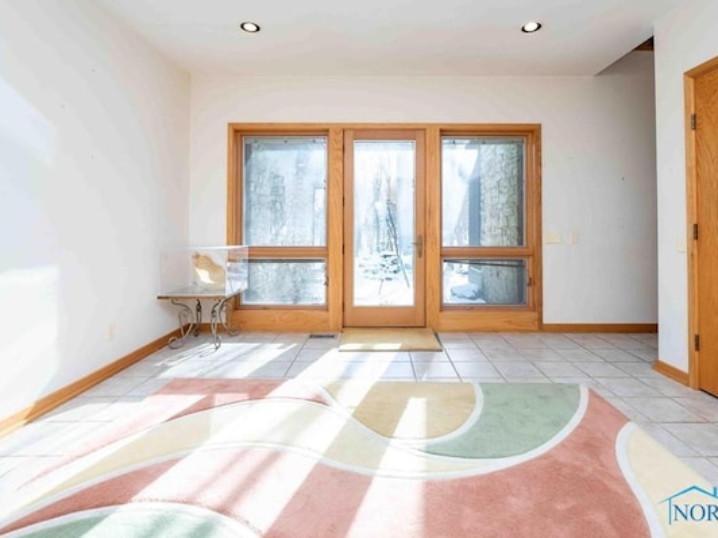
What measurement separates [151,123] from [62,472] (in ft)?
8.98

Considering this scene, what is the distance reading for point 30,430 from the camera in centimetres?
203

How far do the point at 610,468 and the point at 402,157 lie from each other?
3.28 m

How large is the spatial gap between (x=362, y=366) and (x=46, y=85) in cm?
268

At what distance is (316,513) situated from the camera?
1.31m

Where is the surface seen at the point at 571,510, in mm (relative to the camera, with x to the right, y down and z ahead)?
(753, 853, 1273)

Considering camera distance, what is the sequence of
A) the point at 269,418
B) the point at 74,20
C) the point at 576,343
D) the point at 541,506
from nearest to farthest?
1. the point at 541,506
2. the point at 269,418
3. the point at 74,20
4. the point at 576,343

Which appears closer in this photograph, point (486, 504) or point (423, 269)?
point (486, 504)

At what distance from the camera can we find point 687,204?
2.40 m

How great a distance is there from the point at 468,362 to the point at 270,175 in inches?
111

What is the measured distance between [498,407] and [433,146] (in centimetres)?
276

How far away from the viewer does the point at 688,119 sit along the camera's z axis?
7.81ft

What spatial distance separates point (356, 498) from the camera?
1.39 metres

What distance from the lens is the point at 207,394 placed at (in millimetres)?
2358

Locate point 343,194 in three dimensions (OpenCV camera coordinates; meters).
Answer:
(-0.16, -0.80, 3.98)

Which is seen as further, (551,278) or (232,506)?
(551,278)

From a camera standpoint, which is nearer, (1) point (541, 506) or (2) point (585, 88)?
(1) point (541, 506)

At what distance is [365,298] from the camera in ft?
13.3

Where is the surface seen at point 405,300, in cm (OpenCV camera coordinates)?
(52, 34, 403)

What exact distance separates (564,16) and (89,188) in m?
3.64

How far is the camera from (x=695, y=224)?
7.72ft

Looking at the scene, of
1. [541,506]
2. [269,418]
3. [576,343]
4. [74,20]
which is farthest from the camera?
[576,343]

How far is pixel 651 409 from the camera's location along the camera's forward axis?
2.06m
